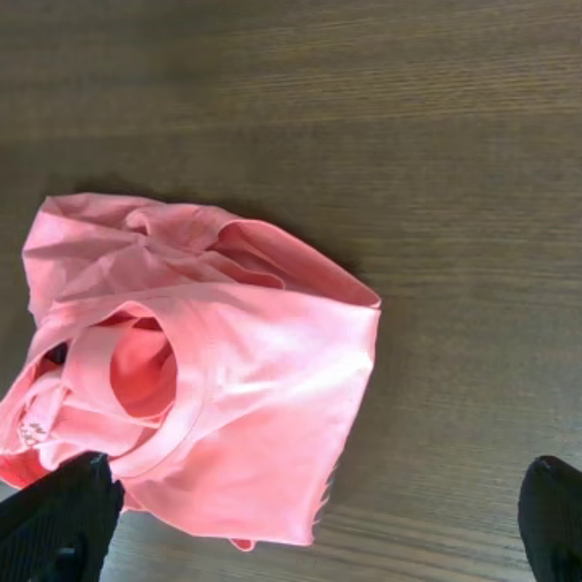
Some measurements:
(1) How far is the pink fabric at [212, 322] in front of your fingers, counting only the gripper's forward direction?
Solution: 15.0 cm.
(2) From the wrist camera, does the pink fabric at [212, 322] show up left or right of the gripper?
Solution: Left.
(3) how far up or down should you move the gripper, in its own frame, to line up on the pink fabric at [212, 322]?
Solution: Down by 4.8 cm.
